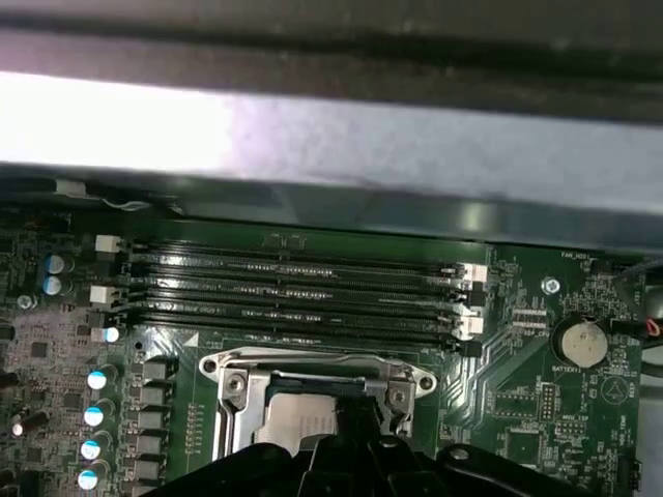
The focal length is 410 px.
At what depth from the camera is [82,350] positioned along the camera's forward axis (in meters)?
0.177

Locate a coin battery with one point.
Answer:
(580, 343)

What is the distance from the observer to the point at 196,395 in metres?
0.177

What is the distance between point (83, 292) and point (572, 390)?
21.9 cm

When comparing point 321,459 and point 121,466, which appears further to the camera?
point 121,466

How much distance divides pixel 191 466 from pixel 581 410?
173 millimetres

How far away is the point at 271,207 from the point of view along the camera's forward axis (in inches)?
6.48

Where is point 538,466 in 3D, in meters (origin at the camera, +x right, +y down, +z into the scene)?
(0.092, 0.094, 0.179)

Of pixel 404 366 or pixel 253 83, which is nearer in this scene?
pixel 253 83

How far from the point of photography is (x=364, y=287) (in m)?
0.178

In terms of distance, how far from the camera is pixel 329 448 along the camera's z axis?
108 millimetres

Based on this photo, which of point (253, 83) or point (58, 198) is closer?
point (253, 83)

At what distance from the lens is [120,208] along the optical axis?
0.175 meters

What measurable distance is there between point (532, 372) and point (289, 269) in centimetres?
11.6

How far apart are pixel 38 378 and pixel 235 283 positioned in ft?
0.313

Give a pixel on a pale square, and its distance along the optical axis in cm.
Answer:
[295, 422], 17.0 cm

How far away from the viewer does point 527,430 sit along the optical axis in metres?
0.179

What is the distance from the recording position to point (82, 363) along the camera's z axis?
177 mm

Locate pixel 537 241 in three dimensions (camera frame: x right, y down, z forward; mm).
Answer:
(88, -5, 174)
